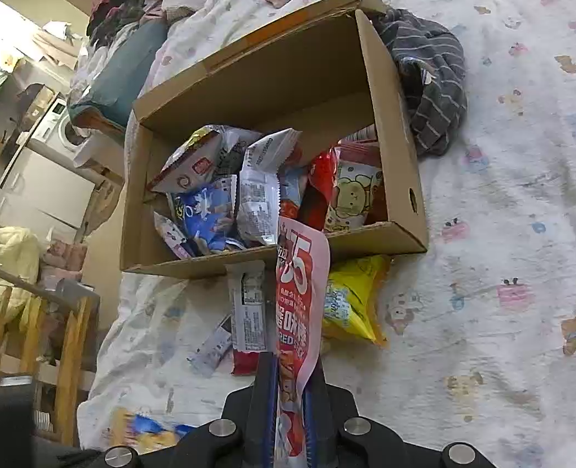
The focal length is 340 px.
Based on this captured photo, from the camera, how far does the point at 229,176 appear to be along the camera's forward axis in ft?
1.057

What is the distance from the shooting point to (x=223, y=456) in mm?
64

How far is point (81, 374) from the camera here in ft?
4.256

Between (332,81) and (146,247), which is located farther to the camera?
(146,247)

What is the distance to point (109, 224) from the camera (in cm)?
207.2

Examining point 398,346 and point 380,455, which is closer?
point 380,455

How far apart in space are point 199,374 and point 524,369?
0.283 m

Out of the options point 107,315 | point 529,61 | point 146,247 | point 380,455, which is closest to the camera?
point 380,455

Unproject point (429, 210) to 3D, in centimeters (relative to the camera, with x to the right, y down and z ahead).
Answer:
(11.5, -2.1, 25.9)

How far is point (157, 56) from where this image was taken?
2.031ft

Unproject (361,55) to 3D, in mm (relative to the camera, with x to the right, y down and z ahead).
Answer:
(65, -162, 270)

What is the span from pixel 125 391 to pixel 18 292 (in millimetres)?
1874

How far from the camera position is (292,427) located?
9.5 cm

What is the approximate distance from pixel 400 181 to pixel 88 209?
2.869 meters

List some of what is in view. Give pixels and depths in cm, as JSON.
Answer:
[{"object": "wooden railing", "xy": [72, 344], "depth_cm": 132.0}, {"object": "cardboard box", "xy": [407, 174], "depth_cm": 22.1}, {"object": "grey striped cloth", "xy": [429, 75], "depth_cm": 24.3}]

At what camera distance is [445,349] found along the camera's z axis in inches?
7.61

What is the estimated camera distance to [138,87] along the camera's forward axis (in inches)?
25.66

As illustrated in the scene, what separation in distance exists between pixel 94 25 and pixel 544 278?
1304 mm
